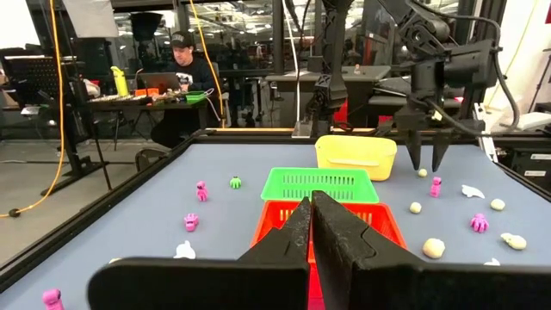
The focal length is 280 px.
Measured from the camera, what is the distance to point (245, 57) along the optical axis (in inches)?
135.93

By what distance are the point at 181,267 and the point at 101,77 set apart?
10.241ft

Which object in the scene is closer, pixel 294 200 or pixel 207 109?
pixel 294 200

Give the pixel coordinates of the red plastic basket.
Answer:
(379, 222)

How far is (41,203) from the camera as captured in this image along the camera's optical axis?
89.73 inches

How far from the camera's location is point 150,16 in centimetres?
338.7

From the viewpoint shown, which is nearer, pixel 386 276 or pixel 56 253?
pixel 386 276

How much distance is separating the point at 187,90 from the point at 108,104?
0.60 metres

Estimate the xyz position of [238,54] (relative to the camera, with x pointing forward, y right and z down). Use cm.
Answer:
(343.7, -49.4, -127.5)

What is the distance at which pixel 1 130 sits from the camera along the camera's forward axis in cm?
352.1

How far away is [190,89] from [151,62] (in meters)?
1.50

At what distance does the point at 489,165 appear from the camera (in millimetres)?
586

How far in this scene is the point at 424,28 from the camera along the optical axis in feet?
1.60

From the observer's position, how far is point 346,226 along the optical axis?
7.5cm

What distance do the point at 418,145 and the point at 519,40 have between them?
3.35 metres

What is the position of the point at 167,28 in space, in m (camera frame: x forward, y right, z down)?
(3.422, -1.367, -1.595)

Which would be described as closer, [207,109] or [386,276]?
[386,276]

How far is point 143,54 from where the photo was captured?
3.49 meters
